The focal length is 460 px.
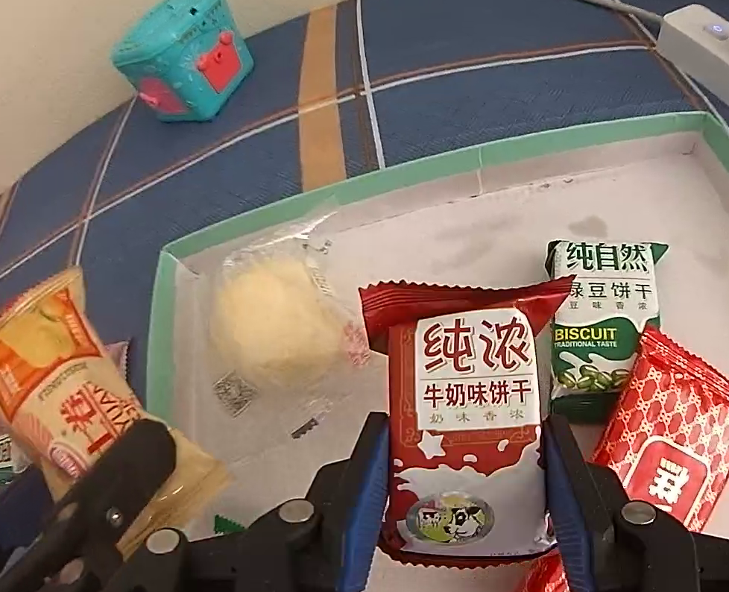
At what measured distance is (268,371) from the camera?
0.165 metres

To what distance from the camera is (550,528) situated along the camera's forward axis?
9.3cm

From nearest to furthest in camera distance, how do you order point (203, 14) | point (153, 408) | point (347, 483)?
point (347, 483) < point (153, 408) < point (203, 14)

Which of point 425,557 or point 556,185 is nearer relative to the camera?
point 425,557

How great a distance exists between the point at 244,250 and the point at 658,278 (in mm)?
199

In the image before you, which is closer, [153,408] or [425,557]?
[425,557]

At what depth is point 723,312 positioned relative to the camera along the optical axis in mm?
152

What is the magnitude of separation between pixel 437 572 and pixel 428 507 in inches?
2.86

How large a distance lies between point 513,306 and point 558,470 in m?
0.045

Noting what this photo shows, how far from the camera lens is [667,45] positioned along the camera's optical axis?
0.704 ft

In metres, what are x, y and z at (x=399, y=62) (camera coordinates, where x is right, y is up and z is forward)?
(0.017, 0.153, 0.274)

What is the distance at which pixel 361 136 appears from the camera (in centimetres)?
25.0

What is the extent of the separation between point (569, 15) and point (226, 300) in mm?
293

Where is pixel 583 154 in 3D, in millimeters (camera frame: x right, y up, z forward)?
(102, 69, 193)

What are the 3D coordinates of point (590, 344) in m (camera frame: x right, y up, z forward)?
(0.076, -0.017, 0.142)

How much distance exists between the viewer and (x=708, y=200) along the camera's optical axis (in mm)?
174

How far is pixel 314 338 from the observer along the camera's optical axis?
16.7cm

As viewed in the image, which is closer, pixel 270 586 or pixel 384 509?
pixel 270 586

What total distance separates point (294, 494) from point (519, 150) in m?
0.180

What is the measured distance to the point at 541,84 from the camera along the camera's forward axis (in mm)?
234

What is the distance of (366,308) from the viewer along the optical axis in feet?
0.408

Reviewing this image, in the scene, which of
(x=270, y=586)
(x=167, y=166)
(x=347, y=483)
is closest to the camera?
(x=270, y=586)

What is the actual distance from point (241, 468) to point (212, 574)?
0.127 meters
